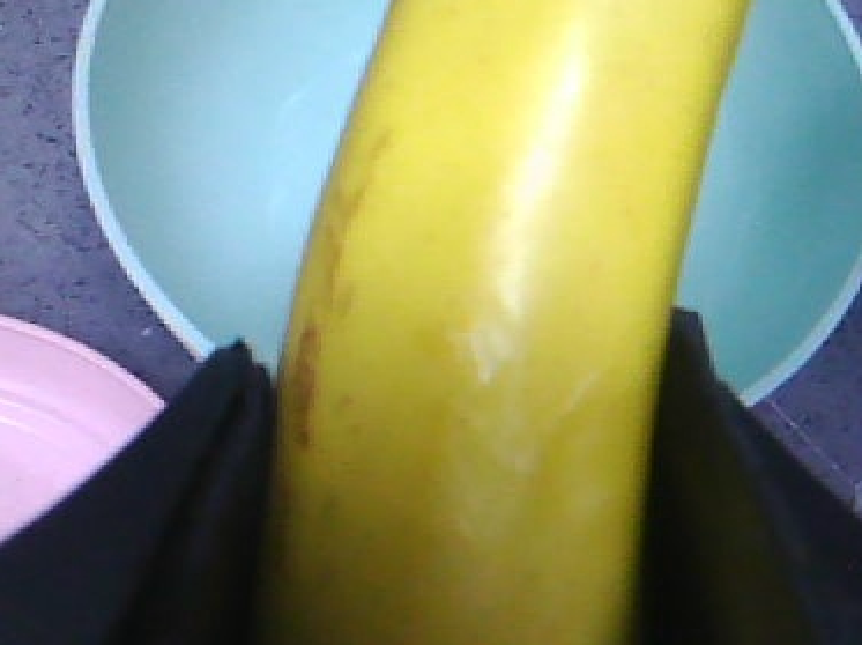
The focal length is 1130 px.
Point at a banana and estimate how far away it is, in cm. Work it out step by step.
Location: (495, 250)
Endpoints: (321, 208), (679, 267)
Size in pixels = sqrt((679 - 321)^2 + (267 - 208)^2) = 363 px
True size: about 3.6 cm
Depth = focal length * true size / size in pixels = 1130 * 3.6 / 363 = 11.2 cm
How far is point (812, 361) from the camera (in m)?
0.36
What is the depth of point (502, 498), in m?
0.10
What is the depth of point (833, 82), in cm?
30.3
